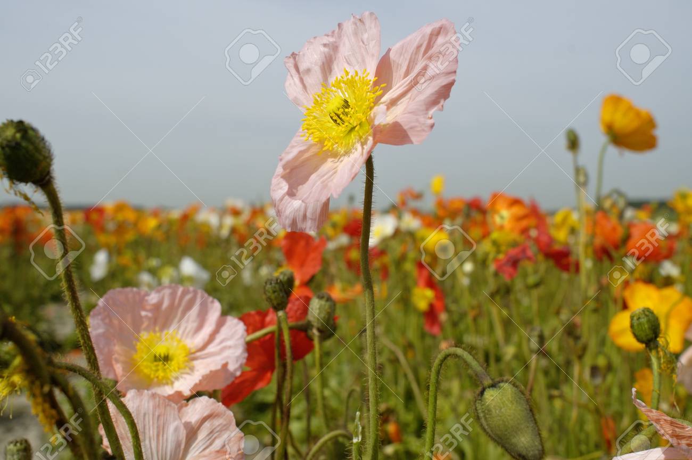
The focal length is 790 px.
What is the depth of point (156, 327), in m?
0.311
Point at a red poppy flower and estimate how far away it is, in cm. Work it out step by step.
Position in the image: (265, 349)
Endpoints: (228, 404), (306, 295)
Apparent size = sqrt((306 - 228)^2 + (404 - 295)^2) = 134 px
True size: about 5.7 cm
Distance from the camera = focal length * true size / apparent size = 790 * 5.7 / 134 = 33.6 cm
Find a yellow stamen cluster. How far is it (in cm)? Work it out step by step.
Position in the image: (342, 112)
Endpoints: (318, 143), (369, 74)
Apparent size = sqrt((369 - 318)^2 + (143 - 74)^2) = 86 px
True size: about 3.1 cm
Distance from the camera = focal length * true size / apparent size = 790 * 3.1 / 86 = 28.5 cm
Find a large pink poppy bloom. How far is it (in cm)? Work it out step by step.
Position in the image: (356, 107)
Endpoints: (276, 207), (442, 20)
Apparent size = sqrt((442 - 276)^2 + (207 - 20)^2) = 250 px
True size: about 8.8 cm
Distance from the camera = focal length * true size / apparent size = 790 * 8.8 / 250 = 27.8 cm
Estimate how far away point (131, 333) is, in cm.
30.3
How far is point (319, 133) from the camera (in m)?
0.282
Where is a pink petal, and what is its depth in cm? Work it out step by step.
Position in the image: (405, 80)
Endpoints: (393, 144), (442, 19)
Apparent size = sqrt((442 - 393)^2 + (144 - 19)^2) = 134 px
True size: about 4.5 cm
Distance from the camera = focal length * true size / apparent size = 790 * 4.5 / 134 = 26.5 cm
